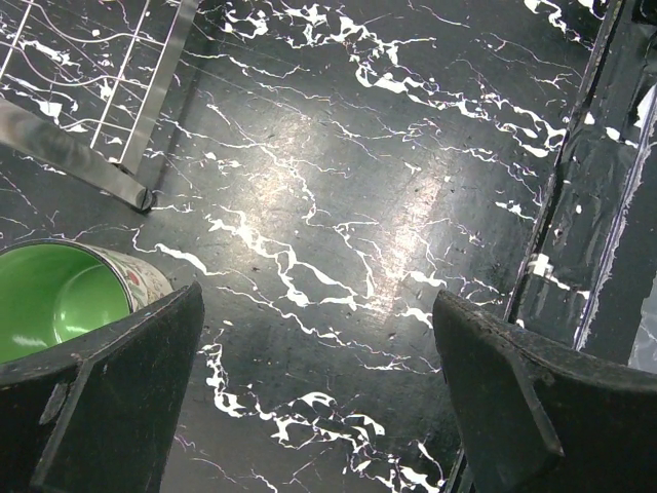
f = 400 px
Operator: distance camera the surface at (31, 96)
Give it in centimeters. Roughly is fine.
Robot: 35 centimeters
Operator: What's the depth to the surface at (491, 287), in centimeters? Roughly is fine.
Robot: 37 centimeters
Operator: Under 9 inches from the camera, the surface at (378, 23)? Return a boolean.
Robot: false
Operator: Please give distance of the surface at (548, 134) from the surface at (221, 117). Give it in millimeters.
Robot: 318 millimeters
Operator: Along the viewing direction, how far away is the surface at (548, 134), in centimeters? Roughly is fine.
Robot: 40 centimeters
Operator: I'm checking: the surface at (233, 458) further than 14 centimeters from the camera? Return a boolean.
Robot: true
